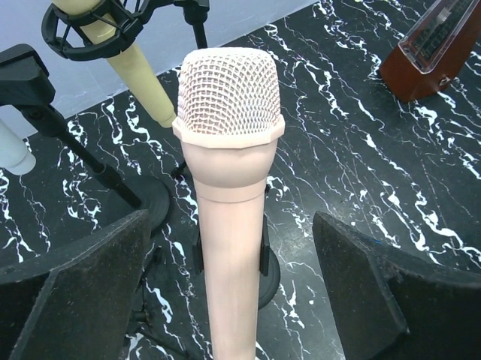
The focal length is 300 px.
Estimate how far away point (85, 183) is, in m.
0.510
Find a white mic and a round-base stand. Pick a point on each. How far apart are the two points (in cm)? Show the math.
White mic: pixel (17, 159), depth ≈ 26.6 cm
Round-base stand: pixel (269, 283), depth ≈ 42.9 cm
Difference across the image ≈ 30.1 cm
Depth difference = 42.9 - 26.6 = 16.3 cm
Total distance = √(difference across the image² + depth difference²) = √(30.1² + 16.3²) = 34.2 cm
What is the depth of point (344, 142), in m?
0.514
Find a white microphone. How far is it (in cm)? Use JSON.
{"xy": [229, 125], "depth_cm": 11.4}
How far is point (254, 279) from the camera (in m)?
0.167
